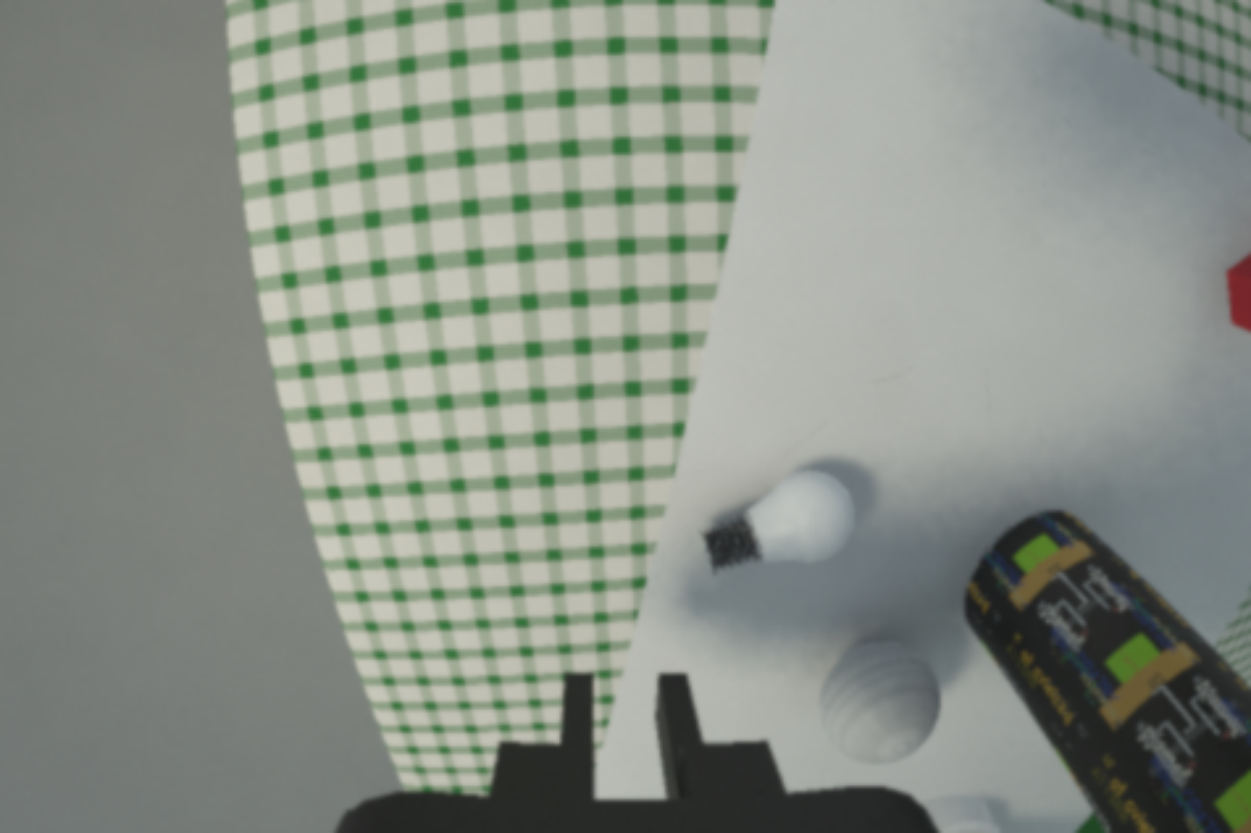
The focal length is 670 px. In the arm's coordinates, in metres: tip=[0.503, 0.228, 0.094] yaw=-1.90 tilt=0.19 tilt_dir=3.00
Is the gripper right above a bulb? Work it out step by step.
Bulb: pixel (787, 524)
Going straight down, the gripper lands at: (613, 585)
Gap right in the picture ~ 0.040 m
Gap up in the picture ~ 0.032 m
Picture right, in the arm's axes = (cos(yaw), sin(yaw)) = (cos(-1.90), sin(-1.90)) = (-0.323, -0.946)
Picture up, in the arm's axes = (-sin(yaw), cos(yaw)) = (0.946, -0.323)
Move = gap right * picture right + gap up * picture up = 0.040 * (-0.323, -0.946) + 0.032 * (0.946, -0.323) = (0.017, -0.048) m
New position = tip + move = (0.503, 0.228) + (0.017, -0.048) = (0.520, 0.180) m
Length of the move = sqrt(0.017**2 + (-0.048)**2) = 0.051 m
Lined up (within 0.02 m)? 0.051 >= 0.02, so no
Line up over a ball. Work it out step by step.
Ball: pixel (879, 702)
Going straight down, the gripper lands at: (613, 585)
Gap right in the picture ~ 0.076 m
Gap up in the picture ~ -0.023 m
Picture right, in the arm's axes = (cos(yaw), sin(yaw)) = (cos(-1.90), sin(-1.90)) = (-0.323, -0.946)
Picture up, in the arm's axes = (-sin(yaw), cos(yaw)) = (0.946, -0.323)
Move = gap right * picture right + gap up * picture up = 0.076 * (-0.323, -0.946) + (-0.023) * (0.946, -0.323) = (-0.046, -0.064) m
New position = tip + move = (0.503, 0.228) + (-0.046, -0.064) = (0.457, 0.164) m
Length of the move = sqrt((-0.046)**2 + (-0.064)**2) = 0.079 m
Already lined up (within 0.02 m)? 0.079 >= 0.02, so no
